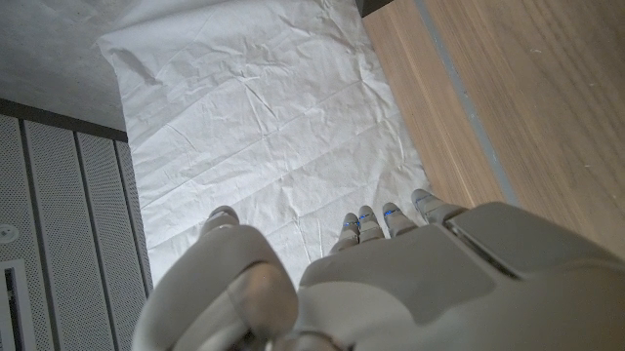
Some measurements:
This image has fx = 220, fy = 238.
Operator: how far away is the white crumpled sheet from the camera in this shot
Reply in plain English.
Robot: The camera is separated from the white crumpled sheet by 59.3 cm.
